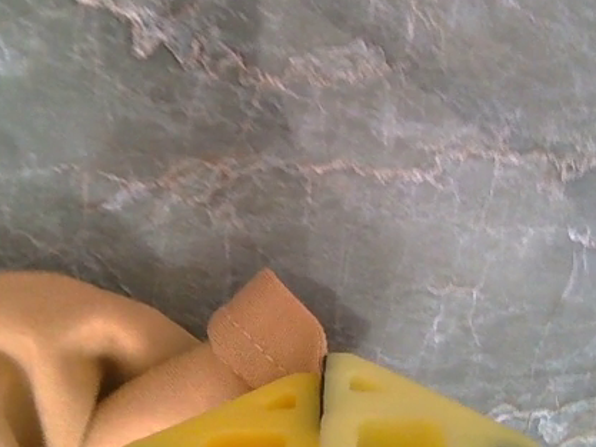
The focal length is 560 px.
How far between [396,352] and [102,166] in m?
0.08

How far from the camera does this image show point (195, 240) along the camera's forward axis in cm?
12.1

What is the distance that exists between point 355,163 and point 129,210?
4.9 centimetres

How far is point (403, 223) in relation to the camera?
129mm

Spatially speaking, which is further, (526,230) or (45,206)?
(526,230)

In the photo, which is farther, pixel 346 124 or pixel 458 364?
pixel 458 364

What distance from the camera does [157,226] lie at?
0.390 ft

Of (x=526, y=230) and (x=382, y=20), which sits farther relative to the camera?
(x=526, y=230)

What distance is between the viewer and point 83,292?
112 millimetres

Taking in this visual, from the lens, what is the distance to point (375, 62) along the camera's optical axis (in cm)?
11.7

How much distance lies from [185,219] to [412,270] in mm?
54

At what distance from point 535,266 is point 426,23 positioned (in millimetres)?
66

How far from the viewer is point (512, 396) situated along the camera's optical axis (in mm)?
150

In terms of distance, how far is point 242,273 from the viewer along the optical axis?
0.12m

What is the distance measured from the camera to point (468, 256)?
0.14 meters

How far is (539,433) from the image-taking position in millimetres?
156

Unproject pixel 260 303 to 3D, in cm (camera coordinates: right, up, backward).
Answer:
(-0.7, -1.5, -10.9)

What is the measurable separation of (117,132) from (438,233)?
7.5 cm

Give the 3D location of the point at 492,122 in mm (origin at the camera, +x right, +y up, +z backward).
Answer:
(45, 23, -126)

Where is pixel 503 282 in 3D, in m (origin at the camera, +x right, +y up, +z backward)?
(0.051, -0.014, -0.139)

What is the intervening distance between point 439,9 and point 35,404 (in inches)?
4.46
